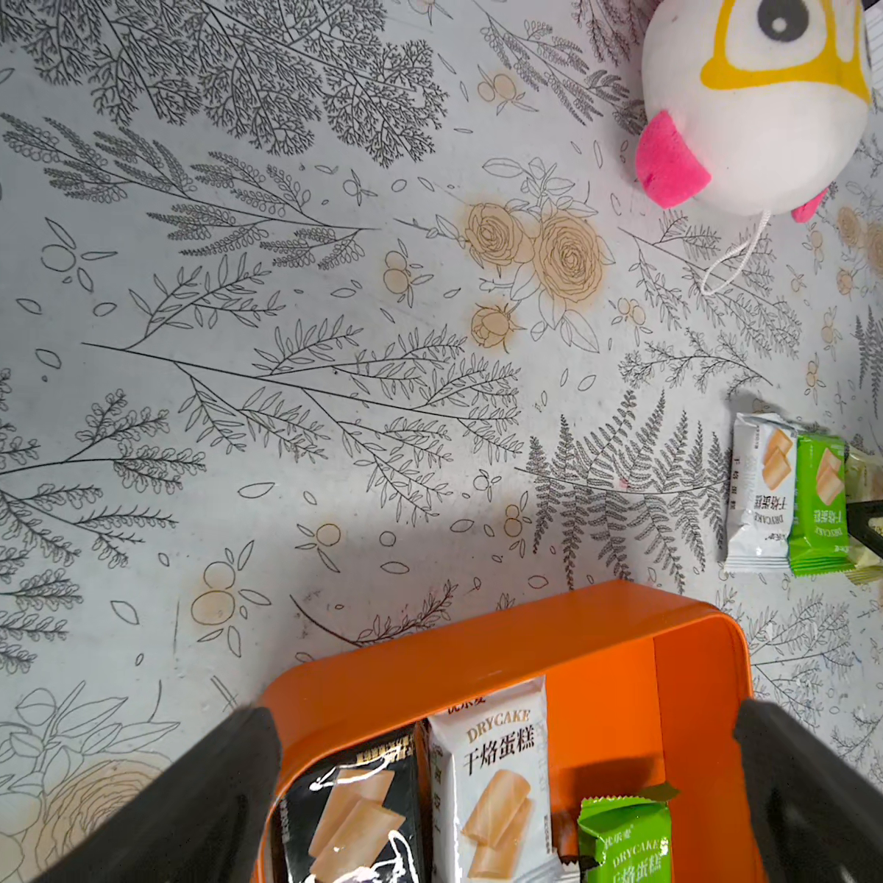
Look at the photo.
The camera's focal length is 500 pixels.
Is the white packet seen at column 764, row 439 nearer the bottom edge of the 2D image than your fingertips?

No

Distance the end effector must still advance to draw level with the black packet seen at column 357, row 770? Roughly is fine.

Around 3 cm

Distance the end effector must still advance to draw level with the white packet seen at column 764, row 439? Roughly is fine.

Around 19 cm

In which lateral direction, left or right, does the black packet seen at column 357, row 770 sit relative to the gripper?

Left

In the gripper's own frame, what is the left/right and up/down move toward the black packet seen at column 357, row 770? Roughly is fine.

4 cm to the left, then 7 cm down

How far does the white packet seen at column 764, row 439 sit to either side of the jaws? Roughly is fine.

15 cm to the right

